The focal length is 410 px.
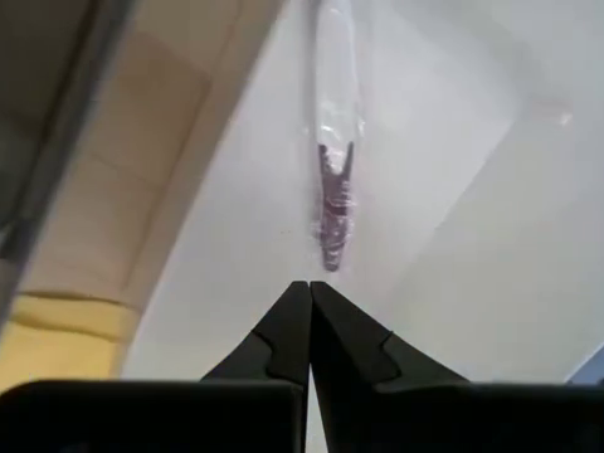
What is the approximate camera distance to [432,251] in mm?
202

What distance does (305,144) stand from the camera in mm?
156

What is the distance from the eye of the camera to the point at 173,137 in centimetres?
13.9

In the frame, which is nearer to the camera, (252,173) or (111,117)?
(111,117)

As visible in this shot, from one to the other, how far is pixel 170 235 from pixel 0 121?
0.225 feet

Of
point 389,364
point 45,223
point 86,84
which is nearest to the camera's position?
point 389,364

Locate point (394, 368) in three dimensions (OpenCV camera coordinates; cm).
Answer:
(1.4, 2.1, 6.3)

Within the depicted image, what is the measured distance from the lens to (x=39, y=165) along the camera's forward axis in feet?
0.423

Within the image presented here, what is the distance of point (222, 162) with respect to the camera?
0.151 m

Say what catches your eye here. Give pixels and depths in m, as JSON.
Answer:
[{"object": "wrapped purple-bristled toothbrush", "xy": [336, 200], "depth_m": 0.175}]

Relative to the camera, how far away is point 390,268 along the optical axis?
7.76 inches

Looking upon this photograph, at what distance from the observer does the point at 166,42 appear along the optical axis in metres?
0.123

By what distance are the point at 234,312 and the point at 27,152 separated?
0.352 ft

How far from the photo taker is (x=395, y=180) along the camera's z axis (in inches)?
6.87

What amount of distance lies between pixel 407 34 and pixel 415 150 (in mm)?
45

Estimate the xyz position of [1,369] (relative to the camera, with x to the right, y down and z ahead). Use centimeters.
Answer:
(-13.0, 6.2, 16.6)

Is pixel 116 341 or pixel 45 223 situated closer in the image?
pixel 45 223

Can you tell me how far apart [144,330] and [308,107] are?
121 millimetres
